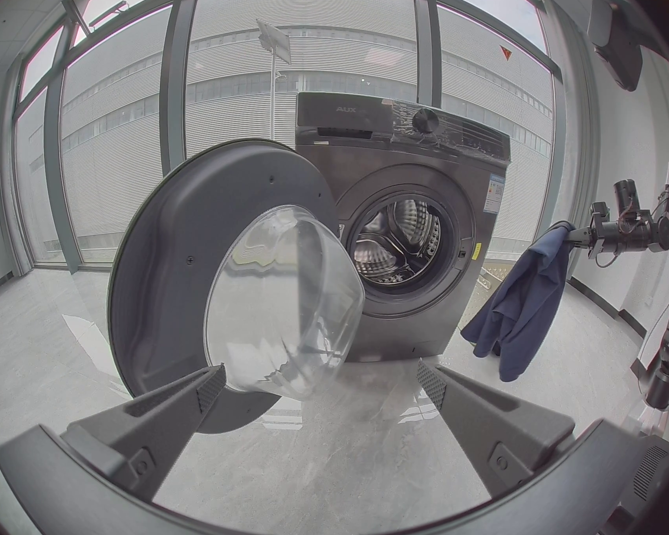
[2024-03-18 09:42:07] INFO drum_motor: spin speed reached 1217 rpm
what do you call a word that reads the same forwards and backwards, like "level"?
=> it's called a palindrome.
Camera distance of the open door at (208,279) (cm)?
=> Approx. 17 cm
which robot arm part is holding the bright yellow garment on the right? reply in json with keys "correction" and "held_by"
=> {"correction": "the garment is dark blue, not bright yellow", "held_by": "the gripper at the end of the arm"}
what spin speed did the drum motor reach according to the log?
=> the drum motor reached 1217 rpm.
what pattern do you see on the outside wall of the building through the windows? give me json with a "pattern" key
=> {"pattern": "thin horizontal lines or ridges"}
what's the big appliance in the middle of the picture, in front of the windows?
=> it's a front-loading washing machine.
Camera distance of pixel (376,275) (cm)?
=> Approx. 72 cm
